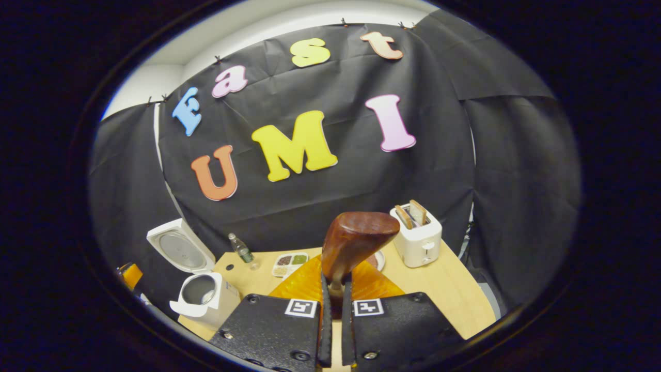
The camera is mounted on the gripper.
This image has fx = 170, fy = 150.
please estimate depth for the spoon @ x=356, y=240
2.7 in
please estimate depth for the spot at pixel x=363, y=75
25.0 in
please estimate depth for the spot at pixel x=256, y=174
30.9 in
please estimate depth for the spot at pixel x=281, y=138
29.1 in
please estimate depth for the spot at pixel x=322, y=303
2.8 in
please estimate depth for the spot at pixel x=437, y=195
30.1 in
